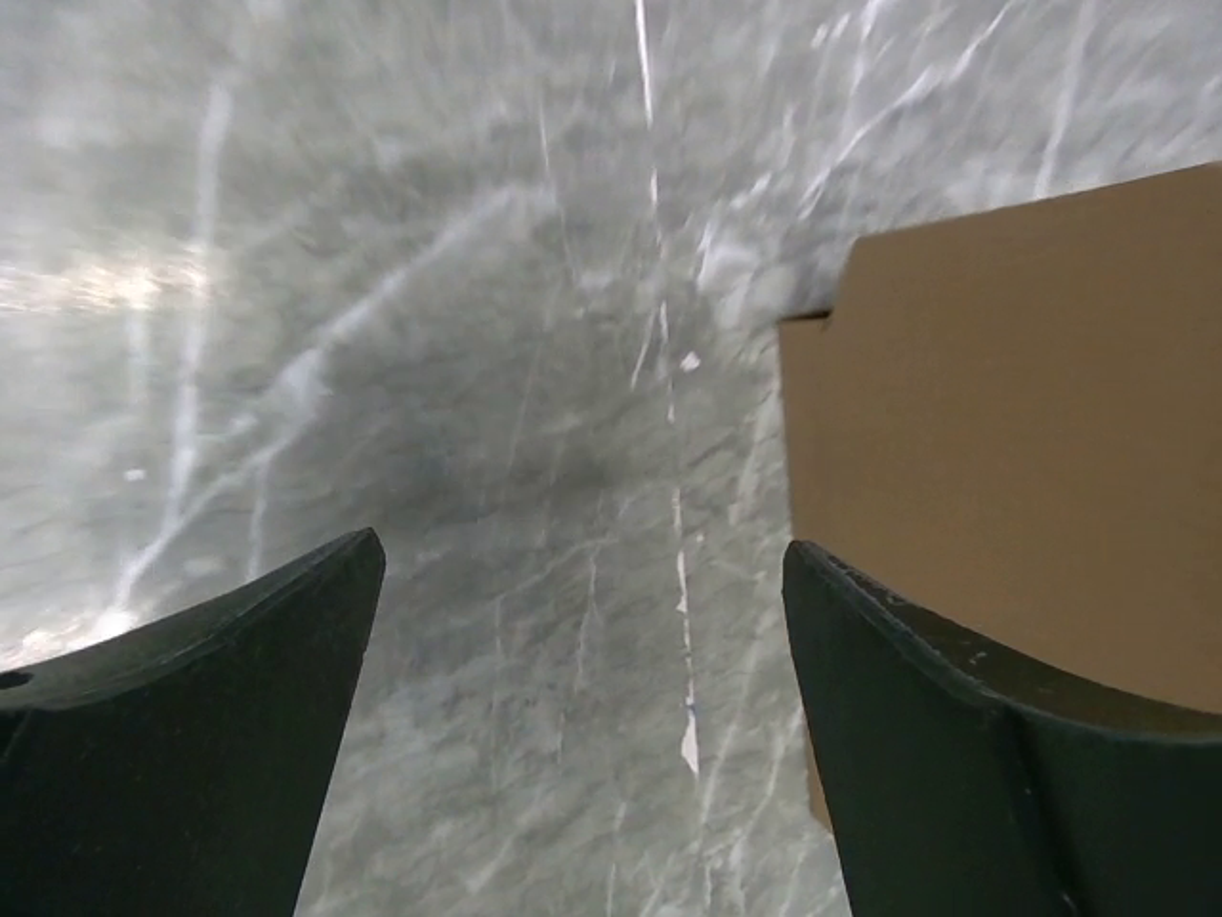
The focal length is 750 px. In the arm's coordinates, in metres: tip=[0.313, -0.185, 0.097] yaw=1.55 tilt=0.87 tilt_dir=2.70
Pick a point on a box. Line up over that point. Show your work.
Box: at (1003, 396)
Spot straight below the gripper: (466, 493)
Offset right in the image ≈ 0.107 m
Offset up in the image ≈ 0.032 m
Image right, in the arm's axes = (cos(yaw), sin(yaw)) = (cos(1.55), sin(1.55)) = (0.021, 1.000)
Image up, in the arm's axes = (-sin(yaw), cos(yaw)) = (-1.000, 0.021)
Move = offset right × image right + offset up × image up = 0.107 × (0.021, 1.000) + 0.032 × (-1.000, 0.021) = (-0.030, 0.108) m
Goal = tip + move = (0.313, -0.185) + (-0.030, 0.108) = (0.283, -0.077) m
Distance to move = √((-0.030)² + 0.108²) = 0.112 m
Already lined up (within 0.02 m)? 0.112 ≥ 0.02, so no
